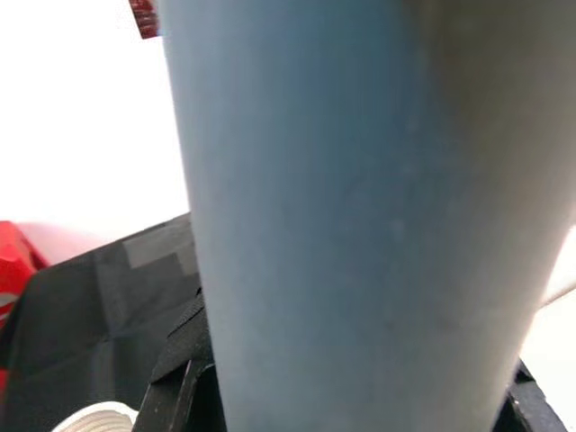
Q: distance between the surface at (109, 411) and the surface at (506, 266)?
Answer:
24.8 cm
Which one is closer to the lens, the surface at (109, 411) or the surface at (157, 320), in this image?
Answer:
The surface at (109, 411)
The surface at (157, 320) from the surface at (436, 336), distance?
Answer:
35.7 cm
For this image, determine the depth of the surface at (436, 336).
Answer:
4.8 cm
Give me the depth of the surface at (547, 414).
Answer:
6.0 cm
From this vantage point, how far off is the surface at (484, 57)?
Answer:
3.5 cm
